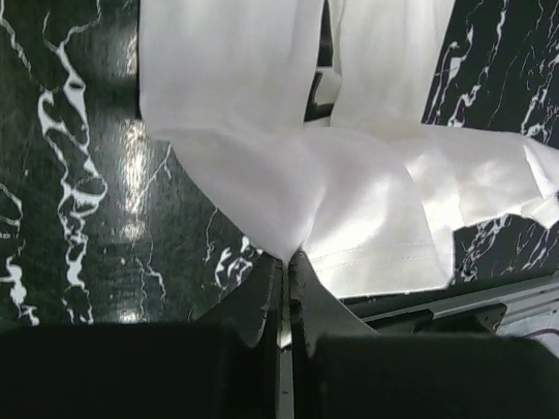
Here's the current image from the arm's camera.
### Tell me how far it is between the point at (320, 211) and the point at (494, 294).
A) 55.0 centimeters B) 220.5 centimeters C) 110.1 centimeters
A

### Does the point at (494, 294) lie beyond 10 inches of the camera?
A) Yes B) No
A

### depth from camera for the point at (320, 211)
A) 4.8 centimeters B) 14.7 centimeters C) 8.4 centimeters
B

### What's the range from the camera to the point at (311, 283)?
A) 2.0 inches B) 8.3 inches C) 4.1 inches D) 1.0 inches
C

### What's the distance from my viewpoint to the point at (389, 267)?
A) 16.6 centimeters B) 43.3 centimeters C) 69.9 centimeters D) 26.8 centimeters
A

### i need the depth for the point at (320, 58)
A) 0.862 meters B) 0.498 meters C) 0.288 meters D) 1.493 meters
C

